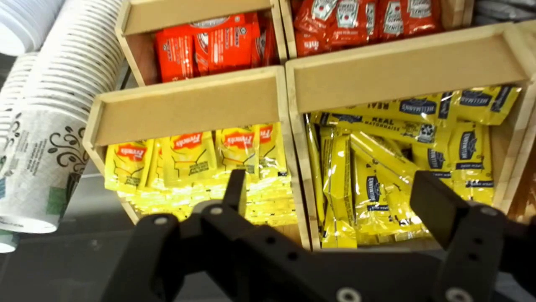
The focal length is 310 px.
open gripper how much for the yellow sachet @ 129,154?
1.5 inches.
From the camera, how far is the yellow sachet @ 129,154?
9.9 inches.
